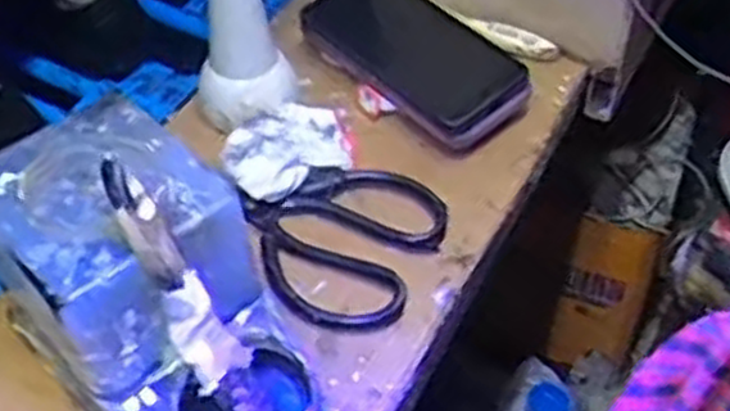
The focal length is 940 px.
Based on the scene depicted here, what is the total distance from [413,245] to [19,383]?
0.232 metres

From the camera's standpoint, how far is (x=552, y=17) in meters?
0.675

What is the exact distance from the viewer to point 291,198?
58.3 centimetres

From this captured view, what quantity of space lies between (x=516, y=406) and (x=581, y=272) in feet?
0.604

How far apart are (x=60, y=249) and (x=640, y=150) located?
80.4 centimetres

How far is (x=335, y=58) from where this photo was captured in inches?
26.38

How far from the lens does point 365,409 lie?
19.77 inches

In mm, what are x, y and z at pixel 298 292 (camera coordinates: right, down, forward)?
(-39, 51, 552)

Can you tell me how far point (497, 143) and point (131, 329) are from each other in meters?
0.285

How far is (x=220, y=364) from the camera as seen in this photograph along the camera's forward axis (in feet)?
1.400

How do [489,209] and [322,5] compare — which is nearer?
[489,209]

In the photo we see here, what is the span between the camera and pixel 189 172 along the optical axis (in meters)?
0.458

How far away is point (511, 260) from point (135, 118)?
0.729 metres

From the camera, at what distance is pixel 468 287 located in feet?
1.837

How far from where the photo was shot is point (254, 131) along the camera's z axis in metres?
0.595

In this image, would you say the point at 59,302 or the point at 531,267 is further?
the point at 531,267

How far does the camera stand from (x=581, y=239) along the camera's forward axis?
1.098 meters

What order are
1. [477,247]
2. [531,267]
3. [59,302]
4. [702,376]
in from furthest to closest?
1. [531,267]
2. [477,247]
3. [59,302]
4. [702,376]

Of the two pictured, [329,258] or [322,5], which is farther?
[322,5]

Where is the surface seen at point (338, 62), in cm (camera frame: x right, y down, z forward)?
(-1.9, -10.2, 67.3)

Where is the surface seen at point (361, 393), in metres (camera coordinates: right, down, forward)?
(-0.002, 0.101, 0.507)

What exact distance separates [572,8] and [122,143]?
344mm

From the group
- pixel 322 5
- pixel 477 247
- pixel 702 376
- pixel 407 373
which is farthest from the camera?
pixel 322 5
